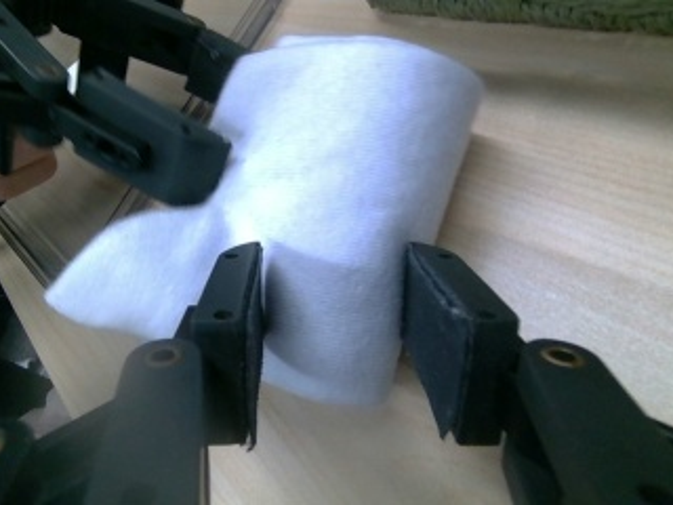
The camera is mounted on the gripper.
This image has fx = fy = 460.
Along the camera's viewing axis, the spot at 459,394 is 3 inches out.
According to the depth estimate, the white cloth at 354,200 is 4 inches from the camera.
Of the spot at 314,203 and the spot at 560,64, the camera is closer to the spot at 314,203.
